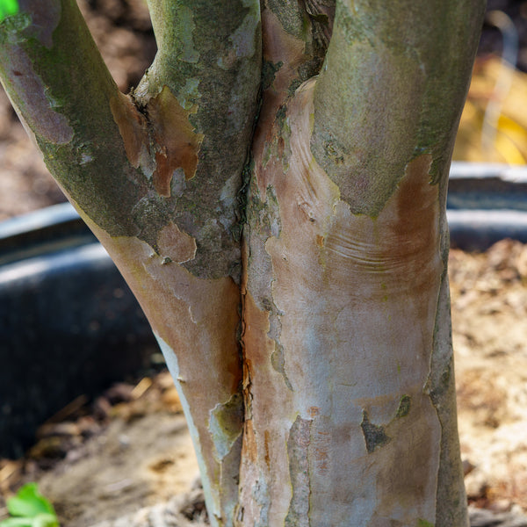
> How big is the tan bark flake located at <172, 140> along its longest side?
43 mm
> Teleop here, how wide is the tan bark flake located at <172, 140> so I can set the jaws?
19 mm
